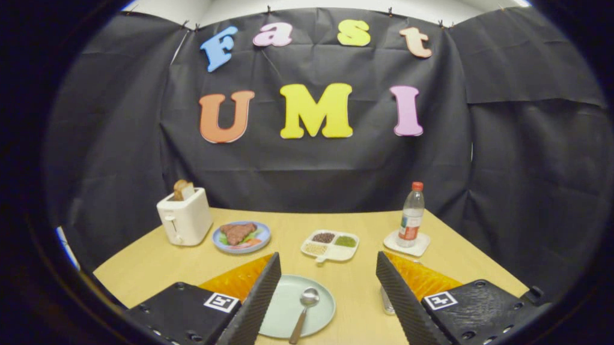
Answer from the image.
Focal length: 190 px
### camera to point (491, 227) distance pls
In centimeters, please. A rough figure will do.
approx. 61 cm

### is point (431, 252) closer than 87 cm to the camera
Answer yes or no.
yes

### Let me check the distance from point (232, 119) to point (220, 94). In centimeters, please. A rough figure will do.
approx. 19 cm

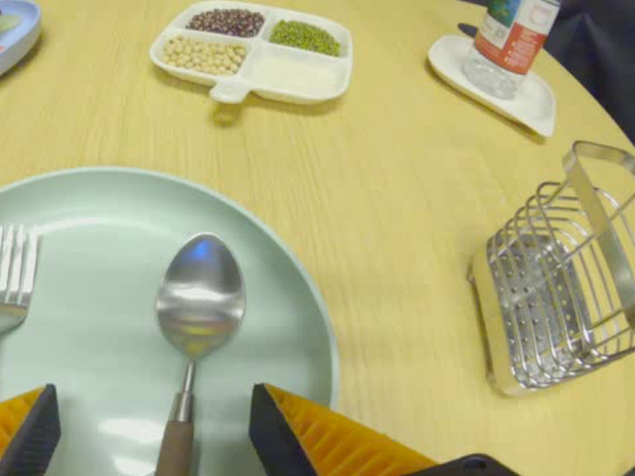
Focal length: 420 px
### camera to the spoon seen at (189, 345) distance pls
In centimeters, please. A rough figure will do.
approx. 16 cm

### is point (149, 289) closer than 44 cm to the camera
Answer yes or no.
yes

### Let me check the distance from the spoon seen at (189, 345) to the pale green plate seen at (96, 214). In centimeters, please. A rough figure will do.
approx. 9 cm

